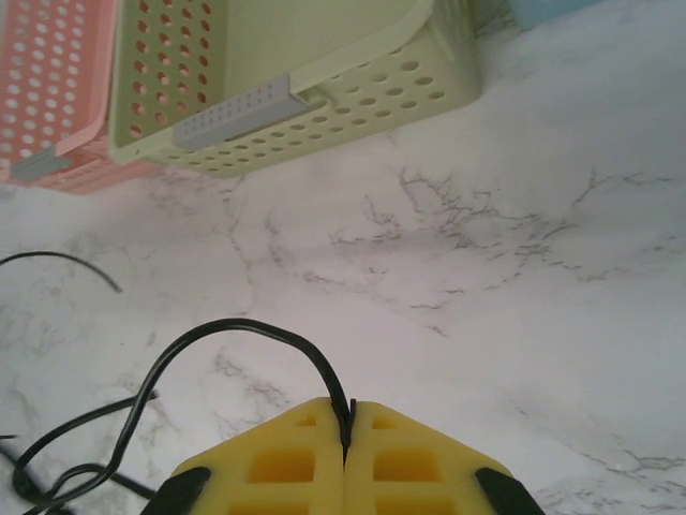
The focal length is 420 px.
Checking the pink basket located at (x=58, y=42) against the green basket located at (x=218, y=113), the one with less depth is the green basket.
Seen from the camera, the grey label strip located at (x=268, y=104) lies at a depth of 7 inches.
